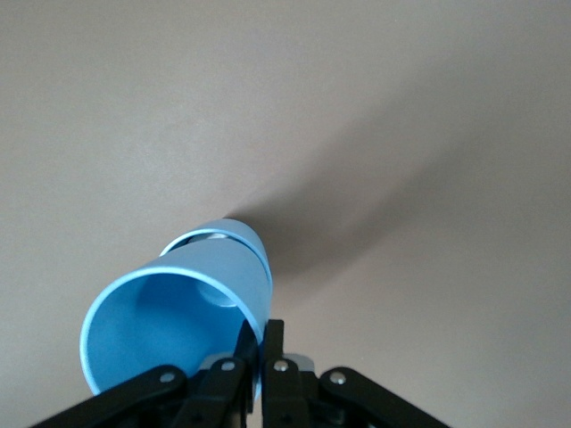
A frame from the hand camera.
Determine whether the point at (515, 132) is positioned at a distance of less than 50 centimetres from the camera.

yes

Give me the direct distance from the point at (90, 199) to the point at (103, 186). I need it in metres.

0.018 metres

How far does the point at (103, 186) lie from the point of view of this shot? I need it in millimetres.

322 millimetres

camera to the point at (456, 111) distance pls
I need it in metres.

0.309 metres

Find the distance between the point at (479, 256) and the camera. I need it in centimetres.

33.3 centimetres

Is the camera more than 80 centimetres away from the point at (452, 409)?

no

